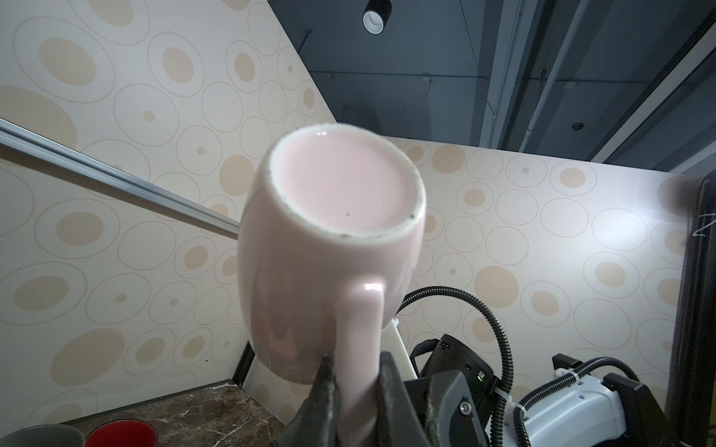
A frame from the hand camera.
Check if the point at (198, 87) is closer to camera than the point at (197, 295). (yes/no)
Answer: Yes.
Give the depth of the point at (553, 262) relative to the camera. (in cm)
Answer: Roughly 64.8 cm from the viewpoint.
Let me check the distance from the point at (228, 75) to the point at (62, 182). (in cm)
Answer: It comes to 36.3 cm.
